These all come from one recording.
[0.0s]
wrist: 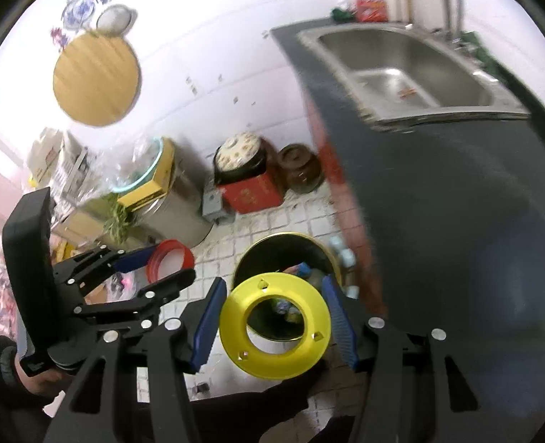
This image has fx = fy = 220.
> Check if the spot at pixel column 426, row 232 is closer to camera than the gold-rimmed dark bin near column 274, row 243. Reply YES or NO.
YES
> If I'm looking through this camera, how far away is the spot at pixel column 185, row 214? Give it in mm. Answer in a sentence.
The spot at pixel column 185, row 214 has a depth from the camera of 1023mm.
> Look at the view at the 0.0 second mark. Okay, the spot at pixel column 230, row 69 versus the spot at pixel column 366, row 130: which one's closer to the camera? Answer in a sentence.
Of the spot at pixel column 366, row 130 and the spot at pixel column 230, row 69, the one nearer the lens is the spot at pixel column 366, row 130.
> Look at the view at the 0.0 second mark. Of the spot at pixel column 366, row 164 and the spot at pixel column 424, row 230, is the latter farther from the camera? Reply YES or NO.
NO
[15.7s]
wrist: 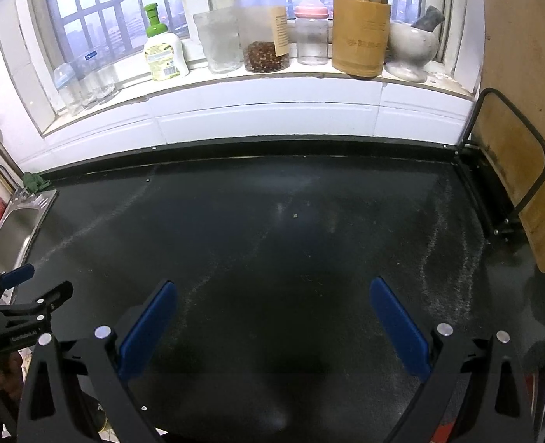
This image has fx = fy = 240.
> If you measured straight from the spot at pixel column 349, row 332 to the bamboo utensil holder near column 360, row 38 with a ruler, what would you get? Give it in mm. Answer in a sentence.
The actual distance between the spot at pixel column 349, row 332 and the bamboo utensil holder near column 360, row 38 is close to 425mm.
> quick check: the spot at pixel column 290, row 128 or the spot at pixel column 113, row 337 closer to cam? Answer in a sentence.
Out of the spot at pixel column 290, row 128 and the spot at pixel column 113, row 337, closest to the camera is the spot at pixel column 113, row 337.
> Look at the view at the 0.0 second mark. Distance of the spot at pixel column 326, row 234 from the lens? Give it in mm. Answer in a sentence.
The camera sees the spot at pixel column 326, row 234 at a depth of 1001mm.
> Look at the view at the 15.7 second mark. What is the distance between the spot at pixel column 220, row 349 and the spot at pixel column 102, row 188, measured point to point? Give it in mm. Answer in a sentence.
The distance separating the spot at pixel column 220, row 349 and the spot at pixel column 102, row 188 is roughly 484mm.
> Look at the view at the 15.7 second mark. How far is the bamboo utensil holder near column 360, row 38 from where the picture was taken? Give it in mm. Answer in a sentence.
From the lens, the bamboo utensil holder near column 360, row 38 is about 265mm away.
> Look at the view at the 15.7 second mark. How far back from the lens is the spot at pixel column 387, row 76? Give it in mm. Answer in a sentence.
Looking through the camera, the spot at pixel column 387, row 76 is about 329mm away.
